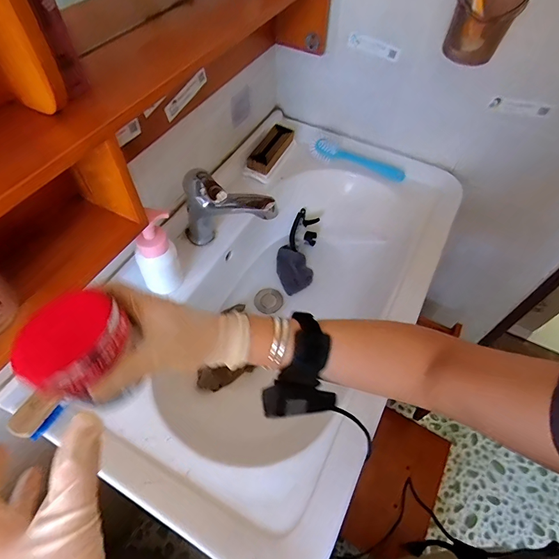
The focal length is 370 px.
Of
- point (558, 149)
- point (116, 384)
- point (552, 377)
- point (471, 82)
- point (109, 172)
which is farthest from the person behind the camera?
point (558, 149)

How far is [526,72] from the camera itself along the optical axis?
53.7 centimetres

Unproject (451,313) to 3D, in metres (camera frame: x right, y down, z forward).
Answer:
(0.523, 0.104, 1.126)

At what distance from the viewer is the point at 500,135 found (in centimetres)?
73.2

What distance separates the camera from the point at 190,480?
0.478 m

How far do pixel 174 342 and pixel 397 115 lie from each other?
0.765 m

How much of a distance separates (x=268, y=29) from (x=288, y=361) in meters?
0.679

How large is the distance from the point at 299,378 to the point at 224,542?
0.240 meters

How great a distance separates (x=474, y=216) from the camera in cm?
104.5

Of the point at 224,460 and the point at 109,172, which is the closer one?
the point at 109,172

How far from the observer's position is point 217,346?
0.323 metres

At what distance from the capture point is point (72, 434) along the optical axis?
0.190m

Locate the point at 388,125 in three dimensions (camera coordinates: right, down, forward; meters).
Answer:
(0.260, -0.369, 0.882)

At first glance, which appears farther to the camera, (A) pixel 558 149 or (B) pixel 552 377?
(A) pixel 558 149

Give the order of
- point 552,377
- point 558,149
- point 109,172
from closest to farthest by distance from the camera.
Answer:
point 552,377, point 109,172, point 558,149

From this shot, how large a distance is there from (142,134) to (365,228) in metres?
0.468

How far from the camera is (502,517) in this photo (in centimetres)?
113.5

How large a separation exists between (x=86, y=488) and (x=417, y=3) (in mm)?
754

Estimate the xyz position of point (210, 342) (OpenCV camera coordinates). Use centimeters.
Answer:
(-6.0, 5.4, 31.8)

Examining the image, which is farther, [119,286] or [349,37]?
[349,37]

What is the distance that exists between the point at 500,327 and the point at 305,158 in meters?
0.768

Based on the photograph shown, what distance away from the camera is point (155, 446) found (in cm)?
50.3

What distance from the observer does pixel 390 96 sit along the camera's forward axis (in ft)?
2.619
